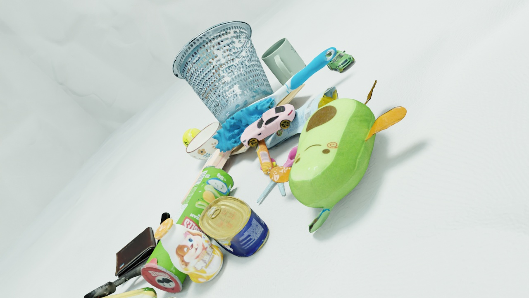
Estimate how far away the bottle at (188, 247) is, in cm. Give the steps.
Edges: (161, 223), (215, 276)
True size ≈ 11.3 cm
Size in pixels = √((215 - 161)² + (276 - 223)²) = 76 px
Focal length ≈ 380 px
Depth = focal length · true size / size in pixels = 380 · 11.3 / 76 = 56.5 cm
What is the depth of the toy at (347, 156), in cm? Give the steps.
Edges: (398, 106), (311, 232)
True size ≈ 21.7 cm
Size in pixels = √((398 - 311)² + (232 - 106)²) = 153 px
Depth = focal length · true size / size in pixels = 380 · 21.7 / 153 = 53.9 cm
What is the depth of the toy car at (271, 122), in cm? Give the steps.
Edges: (240, 140), (295, 109)
True size ≈ 12.0 cm
Size in pixels = √((295 - 240)² + (140 - 109)²) = 63 px
Depth = focal length · true size / size in pixels = 380 · 12.0 / 63 = 72.4 cm
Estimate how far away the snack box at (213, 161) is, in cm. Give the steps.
Edges: (221, 151), (183, 202)
True size ≈ 14.2 cm
Size in pixels = √((221 - 183)² + (202 - 151)²) = 64 px
Depth = focal length · true size / size in pixels = 380 · 14.2 / 64 = 84.3 cm
